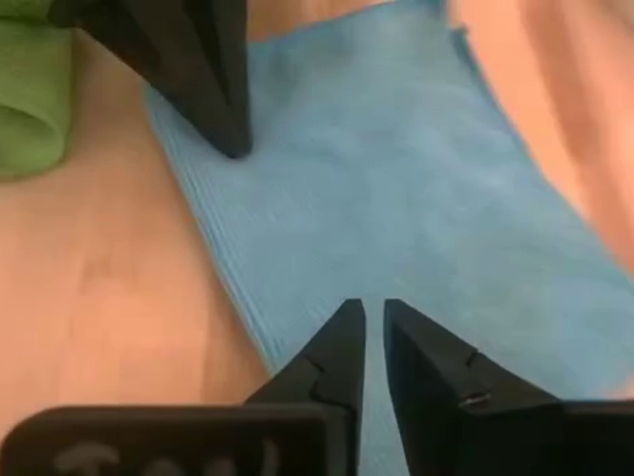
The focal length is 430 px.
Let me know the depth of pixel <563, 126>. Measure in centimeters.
I'd estimate 22.6 centimeters.

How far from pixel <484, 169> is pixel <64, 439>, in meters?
Just about 0.198 meters.

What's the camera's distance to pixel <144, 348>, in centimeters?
14.3 centimeters or so.

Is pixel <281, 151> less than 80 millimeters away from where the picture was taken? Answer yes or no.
no

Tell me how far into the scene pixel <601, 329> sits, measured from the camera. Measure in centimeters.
About 17.7 centimeters from the camera.

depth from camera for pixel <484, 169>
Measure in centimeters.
Looks like 19.9 centimeters.

